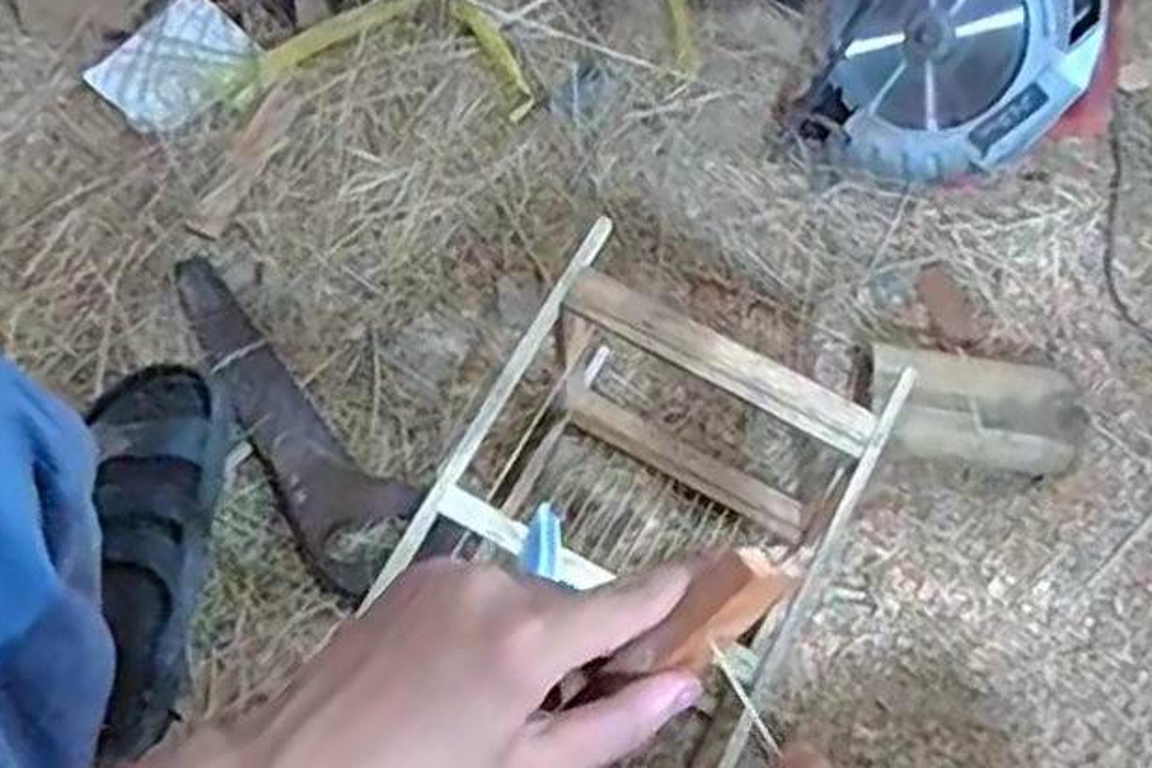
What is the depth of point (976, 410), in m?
0.86
